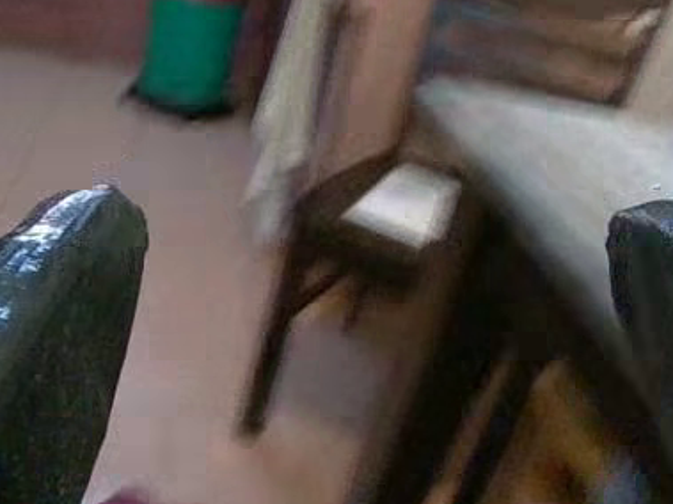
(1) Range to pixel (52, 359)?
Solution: Close to 6.8 cm.
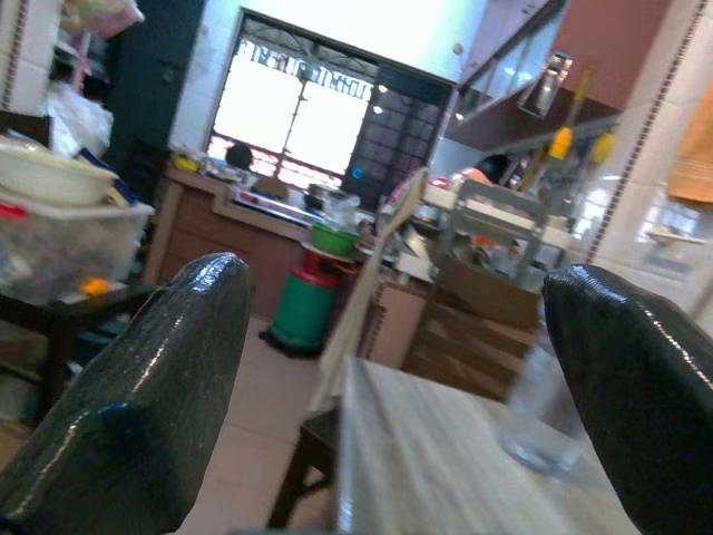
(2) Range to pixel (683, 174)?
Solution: Close to 102.8 cm.
